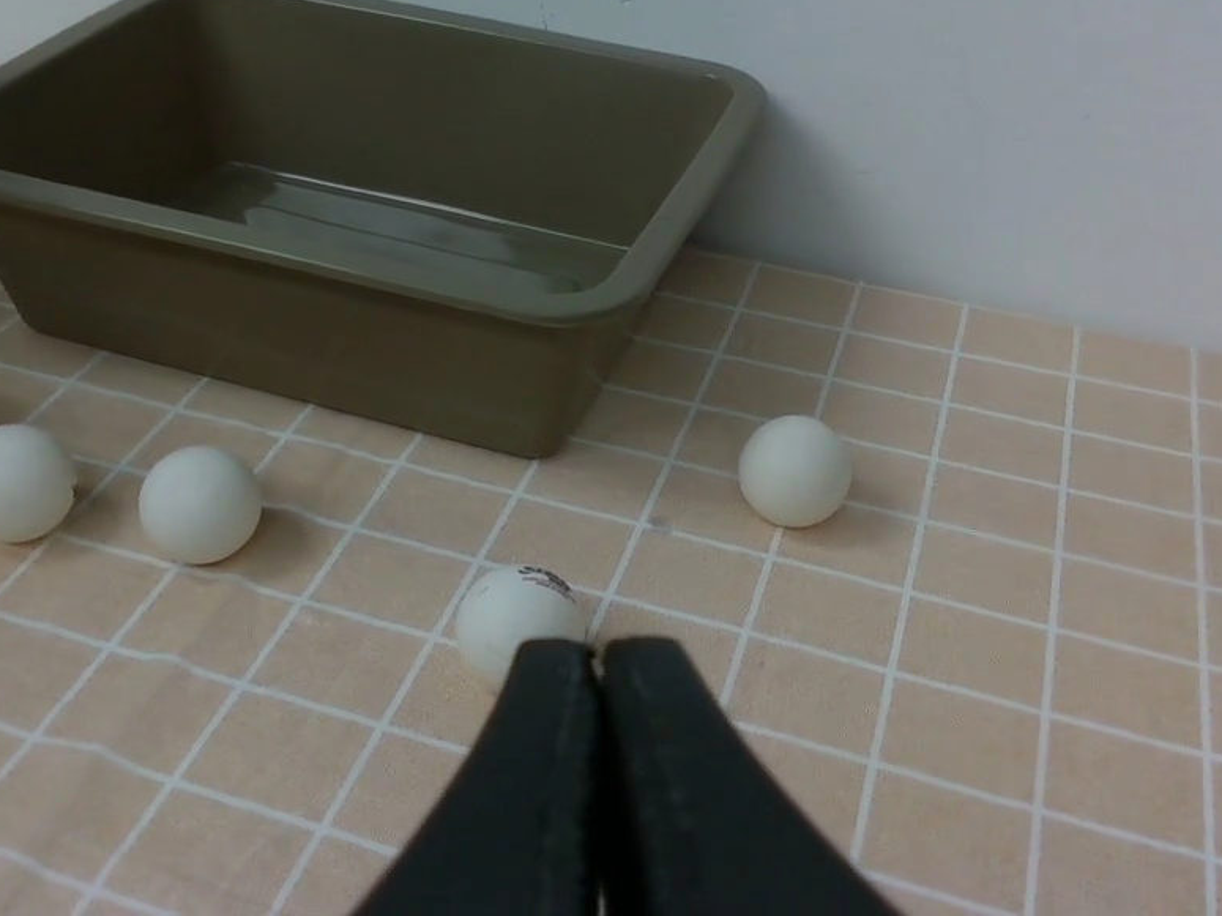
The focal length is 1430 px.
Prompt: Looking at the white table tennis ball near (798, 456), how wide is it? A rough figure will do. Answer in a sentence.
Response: A gripper closing on the white table tennis ball near (798, 456) needs an opening of about 4 centimetres.

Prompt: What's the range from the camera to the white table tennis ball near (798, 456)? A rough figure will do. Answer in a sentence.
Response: In this image, the depth of the white table tennis ball near (798, 456) is roughly 50 centimetres.

